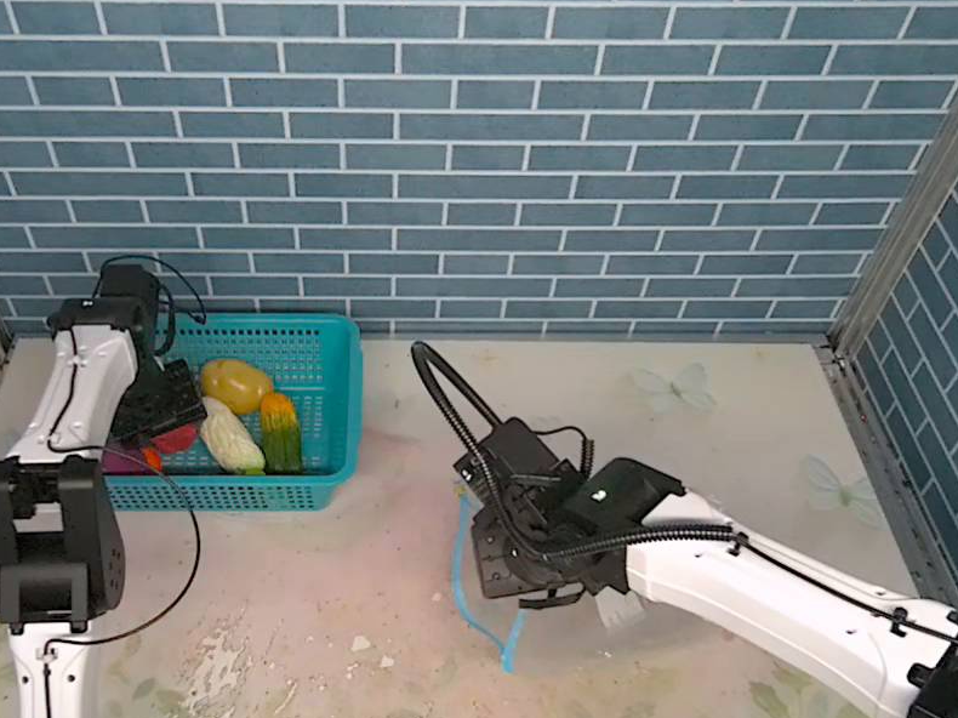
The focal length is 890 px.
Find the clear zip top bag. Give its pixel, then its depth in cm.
(524, 631), 81.4 cm
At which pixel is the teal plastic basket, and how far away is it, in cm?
(317, 360), 114.4 cm
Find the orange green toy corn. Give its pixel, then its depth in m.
(278, 425), 1.074 m
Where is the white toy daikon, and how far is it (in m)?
(232, 448), 1.064 m
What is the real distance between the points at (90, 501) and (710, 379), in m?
0.868
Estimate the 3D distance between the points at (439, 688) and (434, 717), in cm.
3.1
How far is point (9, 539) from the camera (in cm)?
65.7
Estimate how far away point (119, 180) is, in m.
1.073
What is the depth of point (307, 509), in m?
1.037
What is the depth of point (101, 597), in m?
0.671
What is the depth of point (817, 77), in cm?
97.2
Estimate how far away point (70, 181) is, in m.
1.073
